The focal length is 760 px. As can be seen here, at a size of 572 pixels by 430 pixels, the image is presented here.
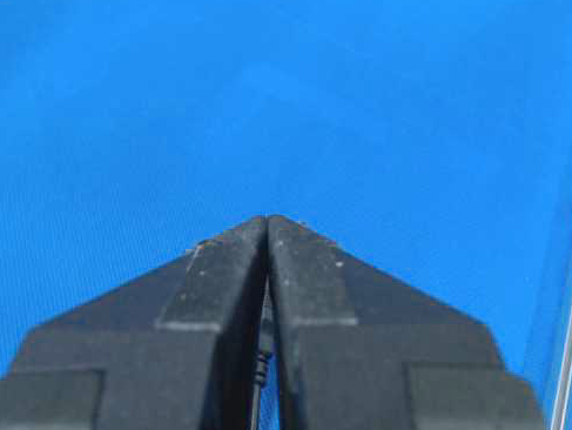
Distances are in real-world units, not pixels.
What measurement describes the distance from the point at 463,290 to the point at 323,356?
21.5 centimetres

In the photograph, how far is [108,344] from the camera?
7.7 centimetres

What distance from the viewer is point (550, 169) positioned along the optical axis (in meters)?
0.329

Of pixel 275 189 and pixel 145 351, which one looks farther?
pixel 275 189

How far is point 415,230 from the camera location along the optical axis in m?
0.293

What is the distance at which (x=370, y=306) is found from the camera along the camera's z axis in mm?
89

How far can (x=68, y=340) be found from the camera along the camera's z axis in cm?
7.7

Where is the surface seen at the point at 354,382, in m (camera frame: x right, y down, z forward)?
(0.006, 0.016, 0.072)

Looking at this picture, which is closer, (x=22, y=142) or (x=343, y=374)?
(x=343, y=374)

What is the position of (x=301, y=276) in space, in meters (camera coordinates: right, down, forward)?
(0.002, 0.008, 0.103)

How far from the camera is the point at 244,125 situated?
0.307m

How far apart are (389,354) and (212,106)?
0.244 m

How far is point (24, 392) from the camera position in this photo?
0.225ft

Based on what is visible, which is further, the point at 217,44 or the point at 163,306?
the point at 217,44

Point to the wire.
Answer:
(261, 370)

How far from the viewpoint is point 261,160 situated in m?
0.298

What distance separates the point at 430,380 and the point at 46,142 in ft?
0.778

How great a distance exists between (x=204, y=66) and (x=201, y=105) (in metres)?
0.023
